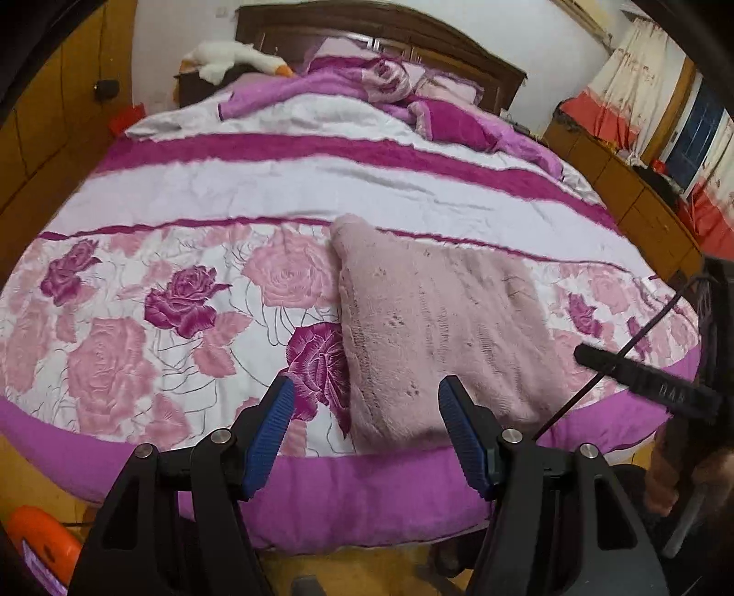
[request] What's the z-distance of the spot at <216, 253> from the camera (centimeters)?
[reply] 27.5 centimetres.
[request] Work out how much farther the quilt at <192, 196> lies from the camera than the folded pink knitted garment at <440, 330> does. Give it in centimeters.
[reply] 11.5 centimetres.
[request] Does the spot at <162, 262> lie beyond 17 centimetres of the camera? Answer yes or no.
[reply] Yes.
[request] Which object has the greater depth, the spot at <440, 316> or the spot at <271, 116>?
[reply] The spot at <271, 116>.
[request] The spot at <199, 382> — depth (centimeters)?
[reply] 19.7 centimetres.
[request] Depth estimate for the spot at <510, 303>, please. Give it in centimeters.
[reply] 26.7 centimetres.
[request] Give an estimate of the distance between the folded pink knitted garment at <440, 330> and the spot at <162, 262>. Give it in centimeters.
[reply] 30.1 centimetres.
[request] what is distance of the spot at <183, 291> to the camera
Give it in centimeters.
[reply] 24.0 centimetres.
